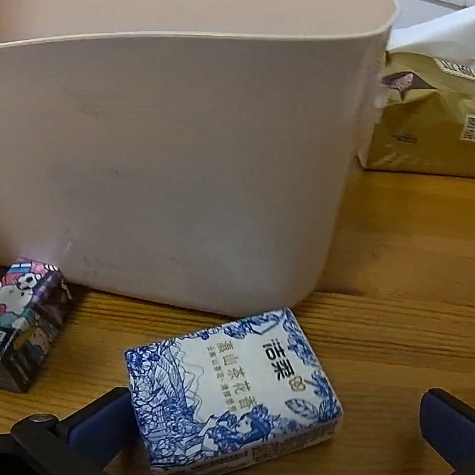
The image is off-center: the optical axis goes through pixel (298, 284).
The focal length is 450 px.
The camera defines the axes x right, y down, z forward. What's the position of the gold tissue packet relative to it in cm? -> (10.4, -10.8, 25.4)
Where is the blue-and-white tissue pack located with respect to the camera? Answer as x, y, z in cm, with axes x right, y down, z forward. -> (-1.4, 3.1, 13.2)
